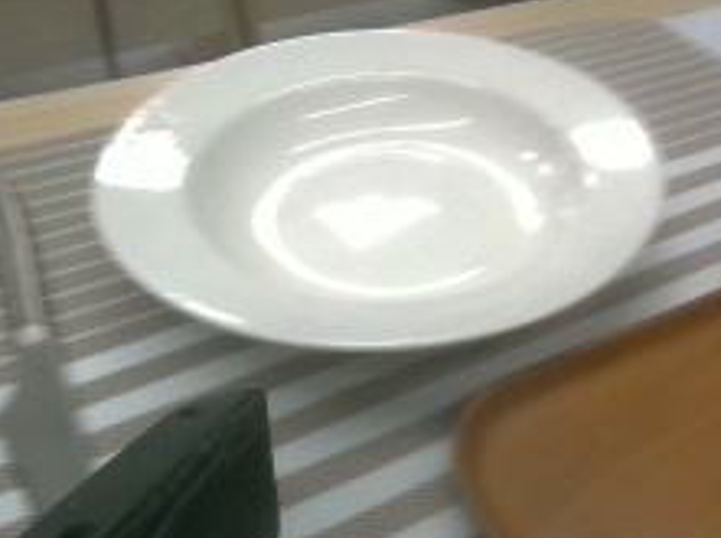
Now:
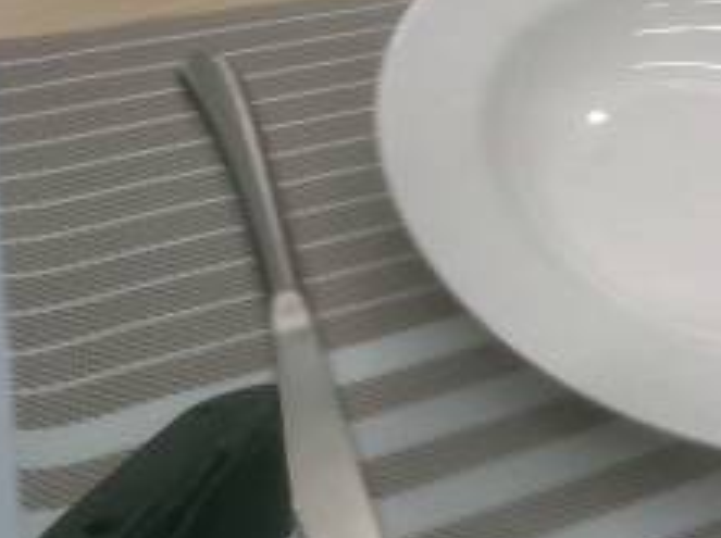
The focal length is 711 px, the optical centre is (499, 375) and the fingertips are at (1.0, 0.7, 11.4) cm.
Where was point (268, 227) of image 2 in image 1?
[20, 284]
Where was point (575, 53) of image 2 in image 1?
[262, 140]
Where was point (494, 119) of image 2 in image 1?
[194, 184]
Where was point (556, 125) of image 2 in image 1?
[254, 190]
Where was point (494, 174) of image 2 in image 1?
[200, 224]
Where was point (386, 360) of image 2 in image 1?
[117, 361]
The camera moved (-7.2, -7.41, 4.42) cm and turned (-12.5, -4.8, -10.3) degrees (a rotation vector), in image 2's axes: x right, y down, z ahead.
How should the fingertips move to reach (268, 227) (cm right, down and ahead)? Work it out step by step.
Same point in image 1: (20, 284)
Lens distortion: small
With the camera's turn undone = (20, 284) rotated by (12.5, 4.8, 10.3) degrees = (112, 47)
Disparity in y = 47 - 227 = -180 px
Pixels from centre = 47 - 375 = -328 px
Depth = (focal length * move down - pixels from centre * move ahead) / disparity = (711 * (-7.41) - (-328) * 4.42) / (-180) = (-5268.51 - (-1449.76)) / (-180) = -3818.75 / (-180) = 21.2 cm
Right of the camera = (x - centre x) * depth / focal length = (268 - 499) * 21.2 / 711 = -6.9 cm
Down from the camera = (y - centre y) * depth / focal length = (227 - 375) * 21.2 / 711 = -4.4 cm
Offset = (right, down, depth) - fingertips = (-6.9, -4.4, 21.2) - (1.0, 0.7, 11.4) = (-7.9, -5.1, 9.8) cm
Between the fingers? no
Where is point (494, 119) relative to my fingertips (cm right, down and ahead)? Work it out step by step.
Same point in image 1: (194, 184)
Lens distortion: small
With the camera's turn undone = (194, 184) rotated by (12.5, 4.8, 10.3) degrees = (292, -37)
Disparity in x = 292 - 494 = -202 px
Pixels from centre = 292 - 499 = -207 px
Depth = (focal length * move right - pixels from centre * move ahead) / disparity = (711 * (-7.2) - (-207) * 4.42) / (-202) = (-5119.2 - (-914.94)) / (-202) = -4204.26 / (-202) = 20.8 cm
Right of the camera = (x - centre x) * depth / focal length = (494 - 499) * 20.8 / 711 = -0.1 cm
Down from the camera = (y - centre y) * depth / focal length = (119 - 375) * 20.8 / 711 = -7.5 cm
Offset = (right, down, depth) - fingertips = (-0.1, -7.5, 20.8) - (1.0, 0.7, 11.4) = (-1.1, -8.2, 9.4) cm
Between the fingers? no
